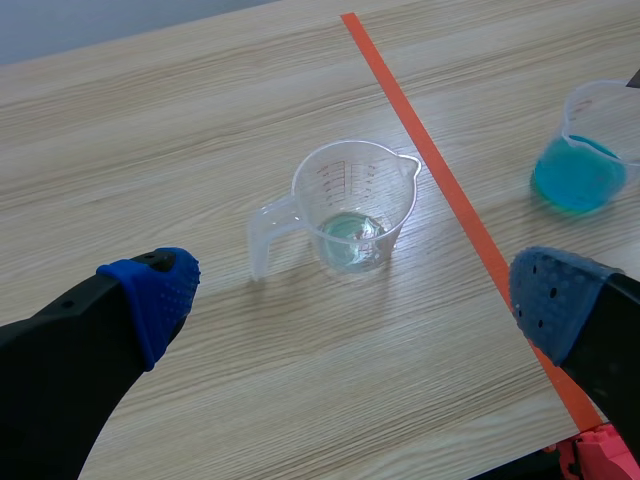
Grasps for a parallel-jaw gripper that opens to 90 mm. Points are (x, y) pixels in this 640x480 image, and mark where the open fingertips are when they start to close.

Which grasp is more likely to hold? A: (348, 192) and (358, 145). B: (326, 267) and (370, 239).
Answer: A

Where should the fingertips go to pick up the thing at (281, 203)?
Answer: [[347, 278], [350, 229]]

